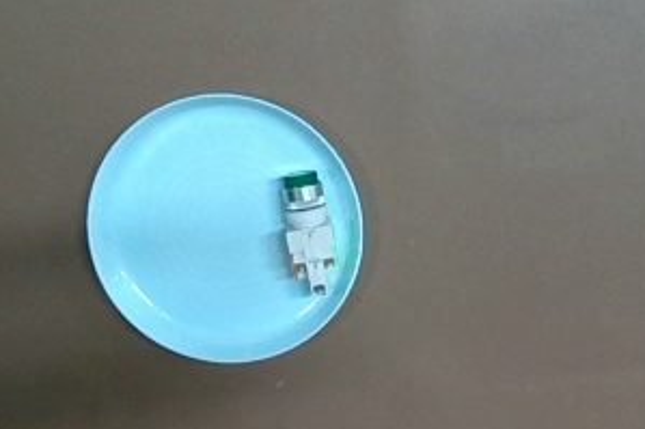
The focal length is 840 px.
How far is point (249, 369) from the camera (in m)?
0.600
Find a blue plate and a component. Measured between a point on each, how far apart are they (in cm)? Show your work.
Blue plate: pixel (186, 225), depth: about 57.1 cm
Component: pixel (307, 214), depth: about 54.1 cm
Gap across the image: about 8.5 cm
Depth gap = 57.1 - 54.1 = 3.0 cm
Distance = sqrt(gap across the image^2 + depth gap^2) = sqrt(8.5^2 + 3.0^2) = 9.0 cm
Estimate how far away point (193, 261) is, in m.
0.577
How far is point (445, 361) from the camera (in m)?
0.599
